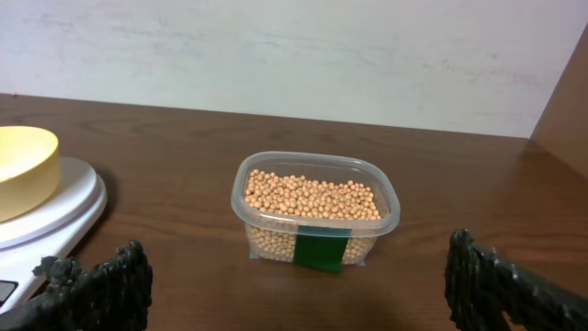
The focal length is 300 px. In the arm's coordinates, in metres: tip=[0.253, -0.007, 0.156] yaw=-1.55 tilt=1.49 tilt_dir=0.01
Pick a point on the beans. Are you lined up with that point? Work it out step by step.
Beans: pixel (311, 195)
Spot straight below the gripper: below the image
Offset right in the image: about 0.030 m
Offset up in the image: about 0.187 m
Image right, in the arm's axes = (cos(yaw), sin(yaw)) = (cos(-1.55), sin(-1.55)) = (0.021, -1.000)
Image up, in the arm's axes = (-sin(yaw), cos(yaw)) = (1.000, 0.021)
Move = offset right * image right + offset up * image up = 0.030 * (0.021, -1.000) + 0.187 * (1.000, 0.021) = (0.188, -0.026) m
Target = tip + move = (0.253, -0.007) + (0.188, -0.026) = (0.441, -0.033) m
Distance to move = sqrt(0.188^2 + (-0.026)^2) = 0.190 m
Lined up (within 0.02 m)? 0.190 >= 0.02, so no
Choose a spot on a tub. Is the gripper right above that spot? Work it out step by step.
Tub: pixel (317, 241)
Spot straight below the gripper: below the image
Offset right in the image: about 0.033 m
Offset up in the image: about 0.134 m
Image right, in the arm's axes = (cos(yaw), sin(yaw)) = (cos(-1.55), sin(-1.55)) = (0.021, -1.000)
Image up, in the arm's axes = (-sin(yaw), cos(yaw)) = (1.000, 0.021)
Move = offset right * image right + offset up * image up = 0.033 * (0.021, -1.000) + 0.134 * (1.000, 0.021) = (0.135, -0.030) m
Target = tip + move = (0.253, -0.007) + (0.135, -0.030) = (0.388, -0.037) m
Distance to move = sqrt(0.135^2 + (-0.030)^2) = 0.138 m
Lined up (within 0.02 m)? 0.138 >= 0.02, so no
